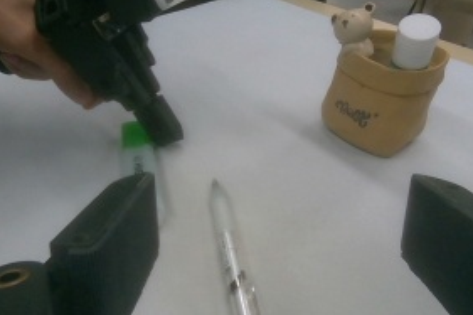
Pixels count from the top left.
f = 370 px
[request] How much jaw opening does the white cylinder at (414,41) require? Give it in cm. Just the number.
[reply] 2.4
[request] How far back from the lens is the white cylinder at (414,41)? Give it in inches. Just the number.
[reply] 9.1
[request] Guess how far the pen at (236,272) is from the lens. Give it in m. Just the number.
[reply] 0.208
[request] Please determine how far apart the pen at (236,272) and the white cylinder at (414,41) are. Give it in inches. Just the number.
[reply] 7.1
